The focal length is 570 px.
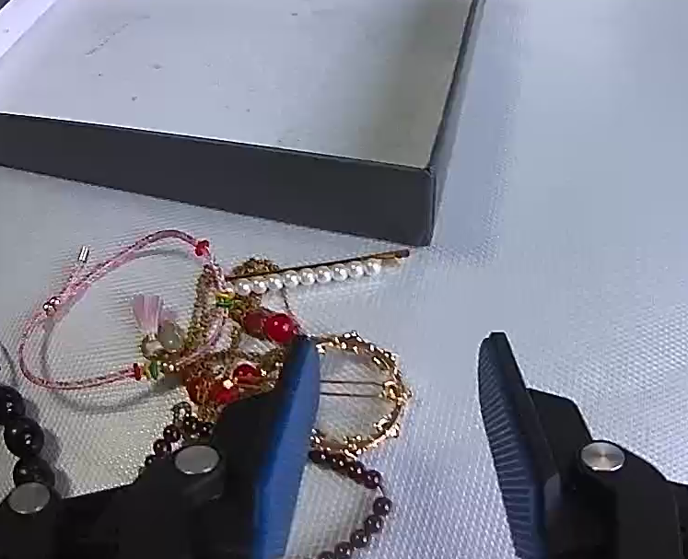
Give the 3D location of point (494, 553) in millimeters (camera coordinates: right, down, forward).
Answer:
(41, 79, 145)

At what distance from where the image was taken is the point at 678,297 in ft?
0.58

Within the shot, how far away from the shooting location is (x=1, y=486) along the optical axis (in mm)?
164

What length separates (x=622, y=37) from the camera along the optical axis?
0.25 metres

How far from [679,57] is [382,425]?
0.24 meters

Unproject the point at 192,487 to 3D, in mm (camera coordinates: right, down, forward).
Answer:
(-22, 30, 75)

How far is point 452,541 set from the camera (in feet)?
0.48

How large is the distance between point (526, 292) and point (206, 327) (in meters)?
0.11

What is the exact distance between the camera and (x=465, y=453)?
16.1cm

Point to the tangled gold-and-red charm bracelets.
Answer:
(252, 347)

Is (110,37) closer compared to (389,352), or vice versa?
(389,352)

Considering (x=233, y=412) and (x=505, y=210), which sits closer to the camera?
(x=233, y=412)

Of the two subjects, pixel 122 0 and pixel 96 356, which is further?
pixel 122 0

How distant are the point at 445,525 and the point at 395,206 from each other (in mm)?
100

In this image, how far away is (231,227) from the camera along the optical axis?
212 mm

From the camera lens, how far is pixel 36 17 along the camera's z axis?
1.031 feet

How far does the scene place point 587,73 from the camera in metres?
0.24

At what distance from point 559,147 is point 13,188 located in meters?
0.25
